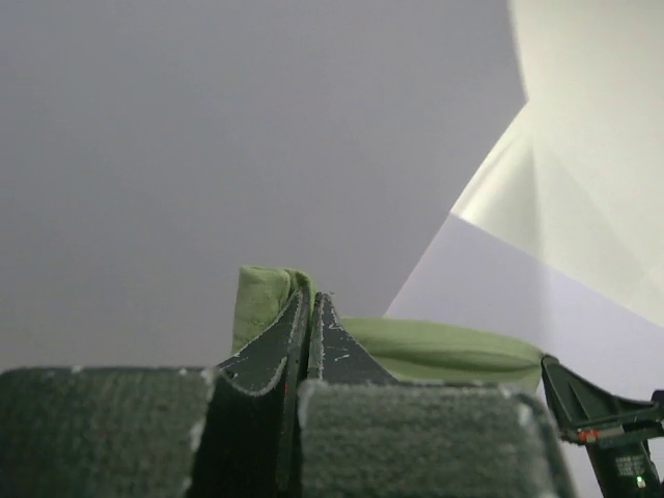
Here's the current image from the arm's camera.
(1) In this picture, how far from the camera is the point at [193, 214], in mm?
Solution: Looks like 499 millimetres.
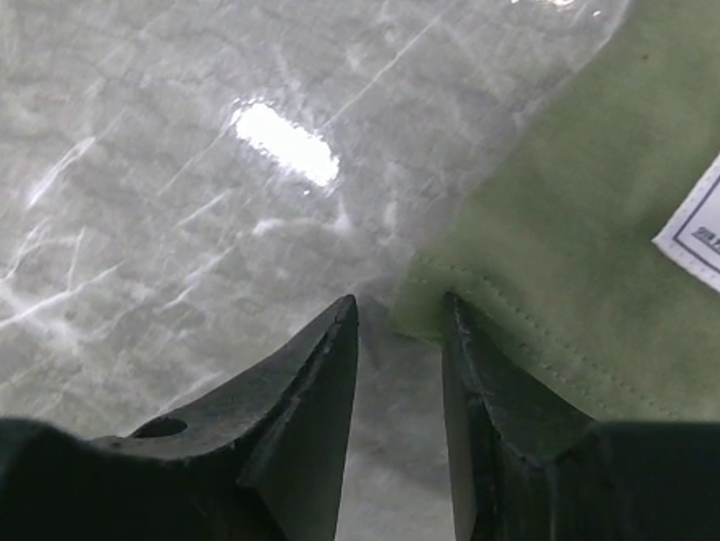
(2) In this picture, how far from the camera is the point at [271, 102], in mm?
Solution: Looks like 148 millimetres.
